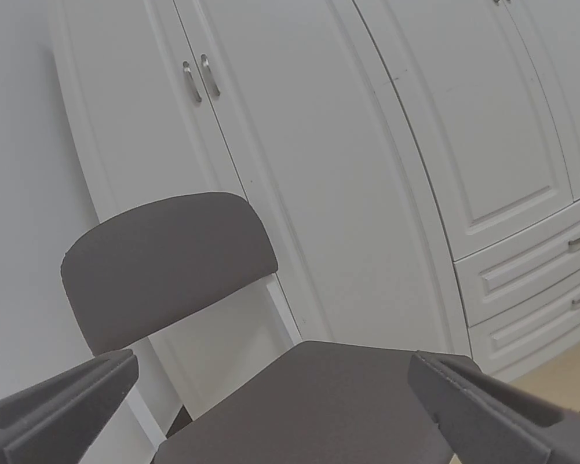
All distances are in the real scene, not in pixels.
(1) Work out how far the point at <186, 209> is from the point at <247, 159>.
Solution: Best guess: 0.200 m.
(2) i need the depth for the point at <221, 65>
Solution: It's 0.617 m away.
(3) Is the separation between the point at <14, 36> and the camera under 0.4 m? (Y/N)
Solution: N
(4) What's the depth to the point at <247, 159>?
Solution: The camera is 0.653 m from the point at <247, 159>.
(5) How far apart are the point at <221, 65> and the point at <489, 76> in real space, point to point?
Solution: My estimate is 0.639 m.
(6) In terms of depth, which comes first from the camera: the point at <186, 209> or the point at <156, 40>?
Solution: the point at <186, 209>
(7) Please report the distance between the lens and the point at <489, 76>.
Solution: 0.587 m from the camera.
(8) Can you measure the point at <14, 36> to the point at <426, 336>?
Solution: I get 1.632 m.
